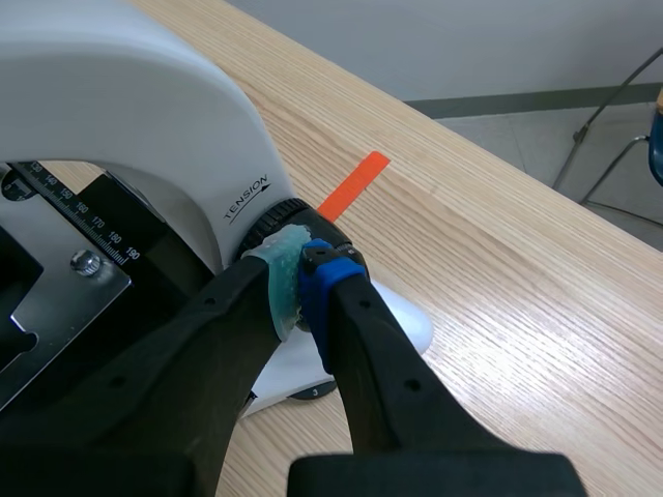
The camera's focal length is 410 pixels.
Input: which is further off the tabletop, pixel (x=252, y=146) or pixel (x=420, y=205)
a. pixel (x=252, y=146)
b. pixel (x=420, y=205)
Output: a. pixel (x=252, y=146)
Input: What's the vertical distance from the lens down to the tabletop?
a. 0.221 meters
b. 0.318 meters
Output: b. 0.318 meters
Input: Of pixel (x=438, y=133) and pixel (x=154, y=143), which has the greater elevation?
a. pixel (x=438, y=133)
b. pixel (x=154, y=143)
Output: b. pixel (x=154, y=143)
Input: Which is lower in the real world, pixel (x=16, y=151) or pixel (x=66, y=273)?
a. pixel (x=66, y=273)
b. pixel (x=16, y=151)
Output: a. pixel (x=66, y=273)
